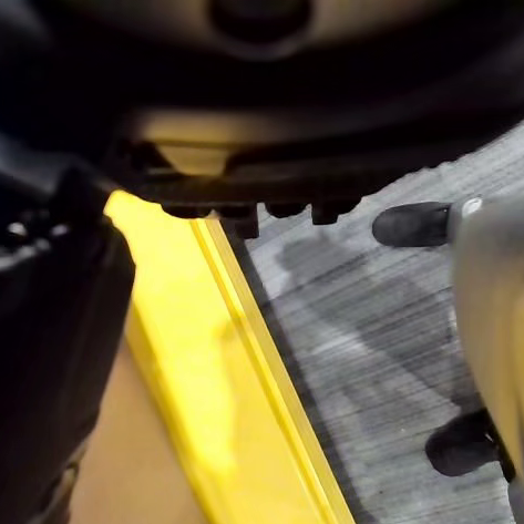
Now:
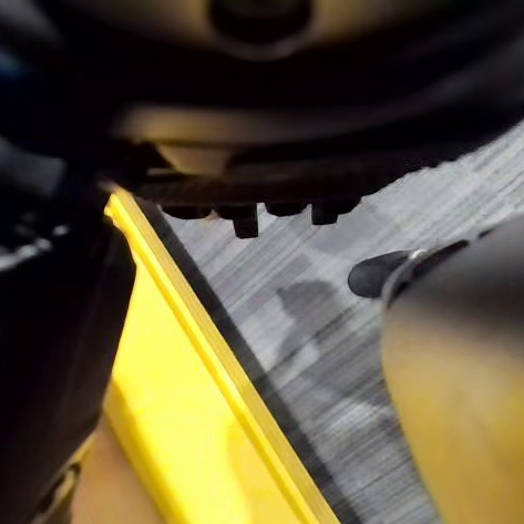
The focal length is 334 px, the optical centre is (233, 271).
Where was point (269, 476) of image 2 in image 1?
[261, 392]
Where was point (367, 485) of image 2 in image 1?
[346, 415]
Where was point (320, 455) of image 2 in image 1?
[308, 382]
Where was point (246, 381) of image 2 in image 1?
[253, 305]
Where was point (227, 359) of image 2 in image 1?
[239, 281]
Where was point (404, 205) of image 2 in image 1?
hidden
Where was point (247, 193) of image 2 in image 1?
on the gripper
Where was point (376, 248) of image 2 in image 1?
[409, 195]
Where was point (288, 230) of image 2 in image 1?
hidden
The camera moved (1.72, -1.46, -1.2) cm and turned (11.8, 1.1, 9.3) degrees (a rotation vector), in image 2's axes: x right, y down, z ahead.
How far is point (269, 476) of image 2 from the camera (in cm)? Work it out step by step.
Match in image 1: (261, 392)
Lens distortion: small
With the camera's turn undone = (261, 392) rotated by (-11.8, -1.1, -9.3) degrees = (284, 470)
Shift in x = 284 - 269 = 15 px
Pixels from centre = 284 - 233 = 51 px
Depth = (focal length * move right - pixels from centre * move ahead) / shift = (334 * 1.72 - 51 * (-1.2)) / 15 = (574.48 - (-61.2)) / 15 = 635.68 / 15 = 42.4 cm
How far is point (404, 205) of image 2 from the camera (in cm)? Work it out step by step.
Match in image 1: hidden, so can't triangulate
Depth ≈ 58.1 cm
